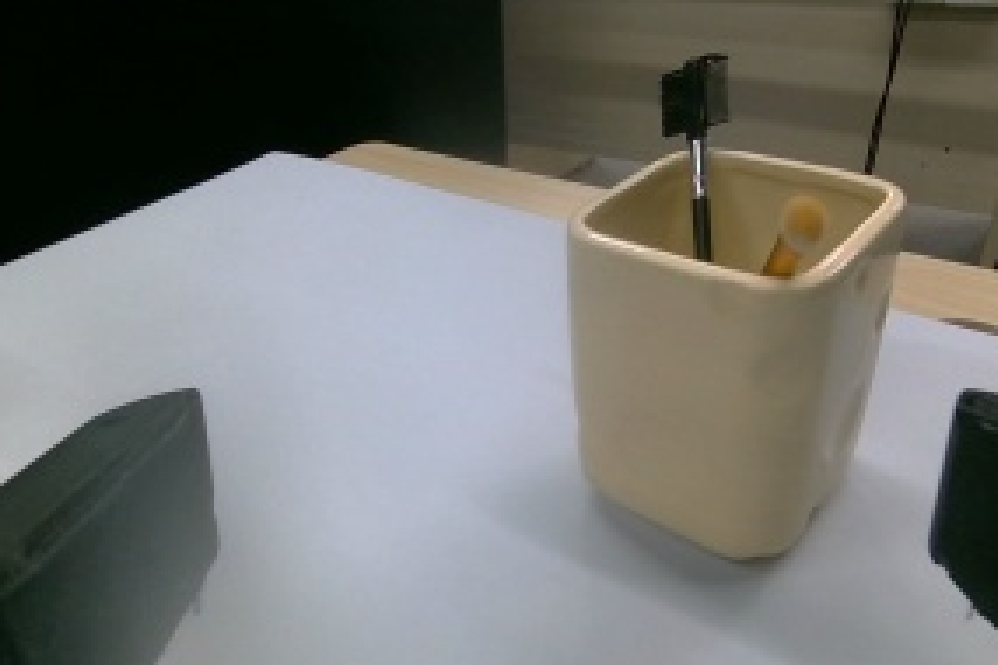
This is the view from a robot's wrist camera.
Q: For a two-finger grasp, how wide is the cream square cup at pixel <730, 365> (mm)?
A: 96 millimeters
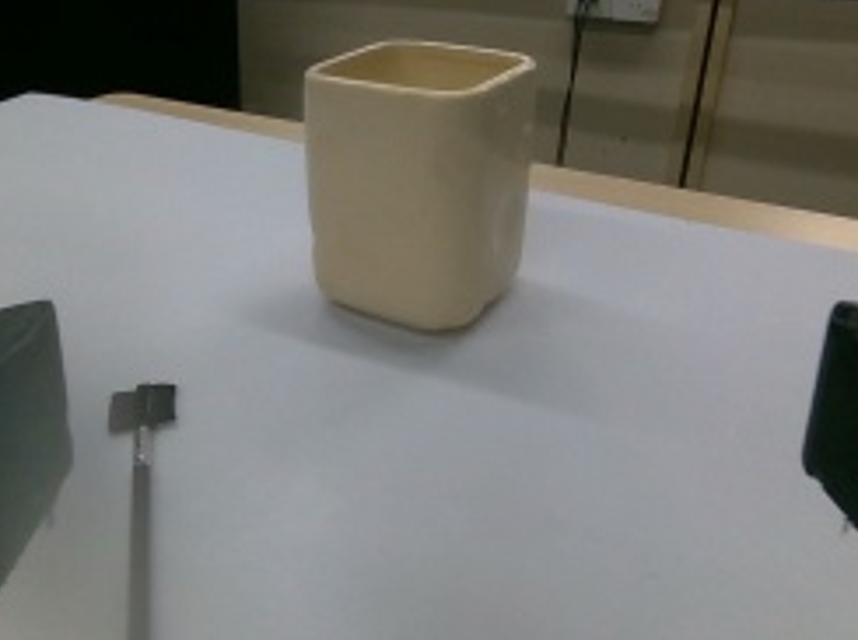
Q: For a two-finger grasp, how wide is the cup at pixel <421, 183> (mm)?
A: 96 millimeters
